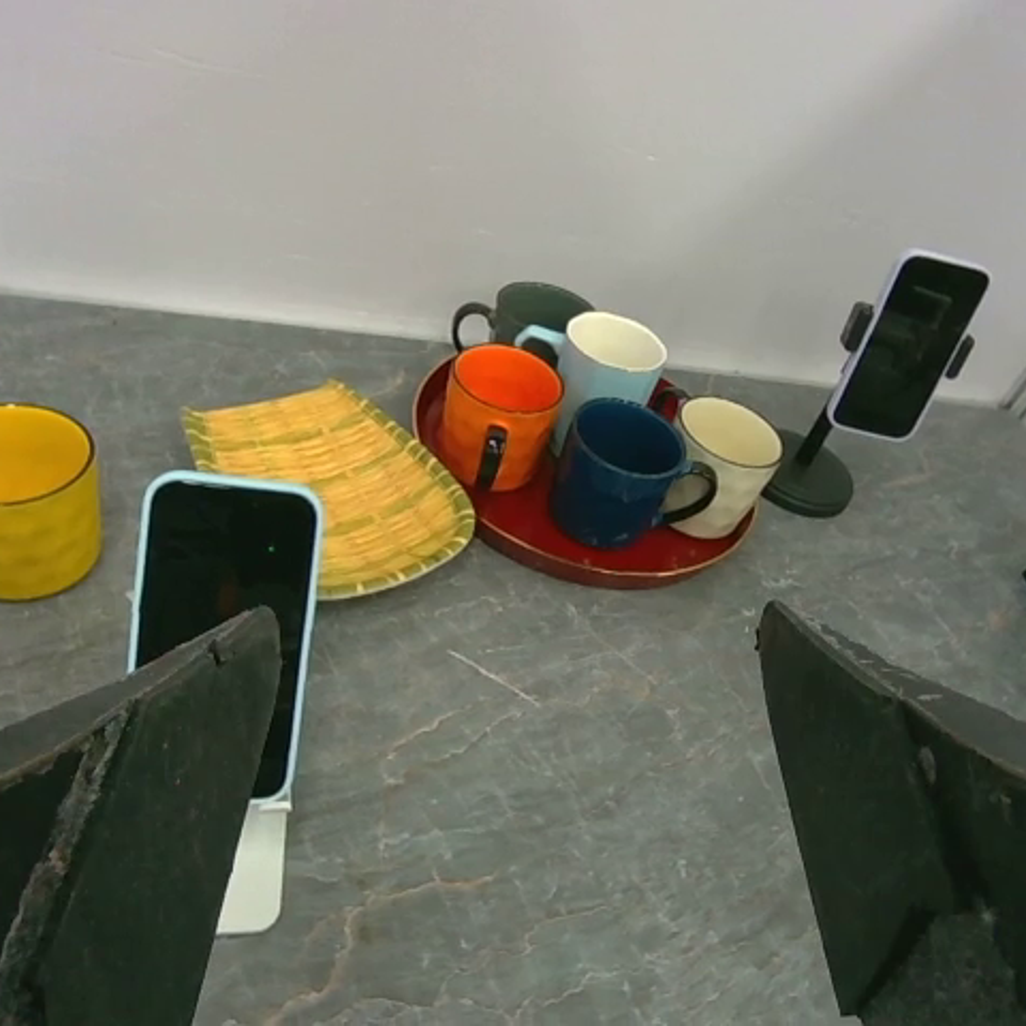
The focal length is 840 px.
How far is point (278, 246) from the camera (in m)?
0.753
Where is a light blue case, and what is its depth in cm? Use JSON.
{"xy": [219, 479], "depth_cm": 35.8}
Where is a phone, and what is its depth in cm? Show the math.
Location: (930, 298)
Endpoints: (866, 432), (951, 257)
Size in the image = √((951 - 866)² + (432 - 257)²) = 195 px
True size ≈ 14.8 cm
Depth = focal length · true size / size in the image = 840 · 14.8 / 195 = 63.8 cm
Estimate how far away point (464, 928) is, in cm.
42.5
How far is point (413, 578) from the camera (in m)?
0.542
